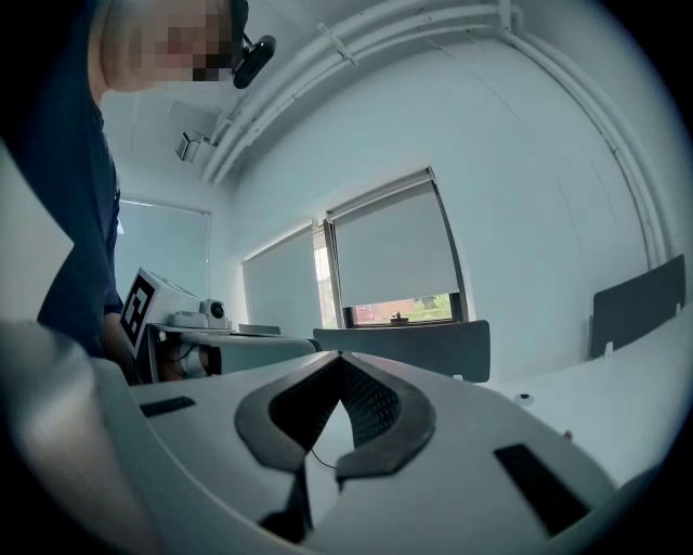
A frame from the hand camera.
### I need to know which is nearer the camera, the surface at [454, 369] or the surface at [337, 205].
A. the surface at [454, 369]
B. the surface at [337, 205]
A

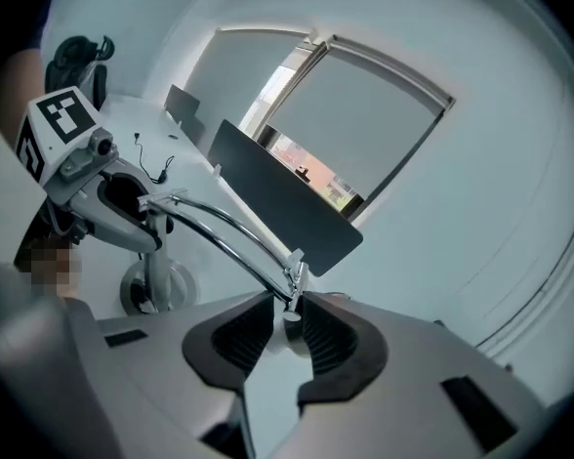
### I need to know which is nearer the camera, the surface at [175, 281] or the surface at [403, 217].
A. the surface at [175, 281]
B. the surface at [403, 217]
A

